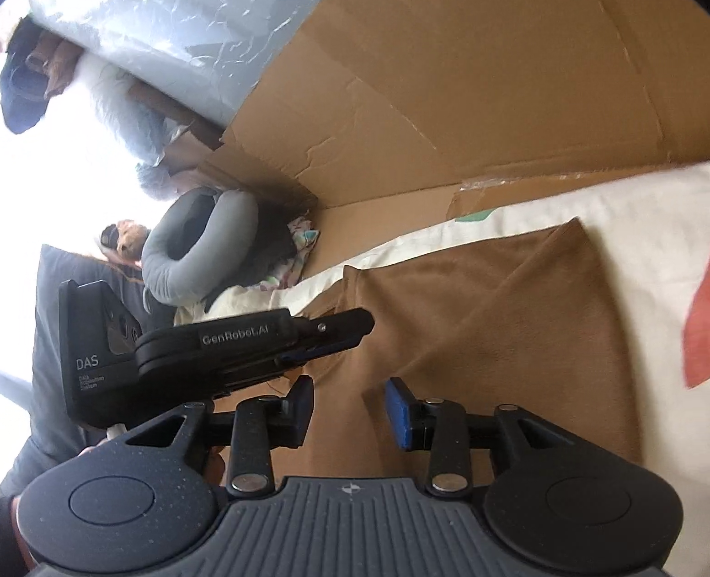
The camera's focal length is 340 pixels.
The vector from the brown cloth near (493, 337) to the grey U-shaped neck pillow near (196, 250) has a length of 497 millimeters.
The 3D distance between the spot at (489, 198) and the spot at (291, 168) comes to 318 millimeters.
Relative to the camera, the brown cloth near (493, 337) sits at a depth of 196 millimeters.
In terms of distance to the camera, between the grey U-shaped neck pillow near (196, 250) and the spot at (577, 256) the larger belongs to the grey U-shaped neck pillow near (196, 250).
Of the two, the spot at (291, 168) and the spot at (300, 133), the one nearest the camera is the spot at (300, 133).
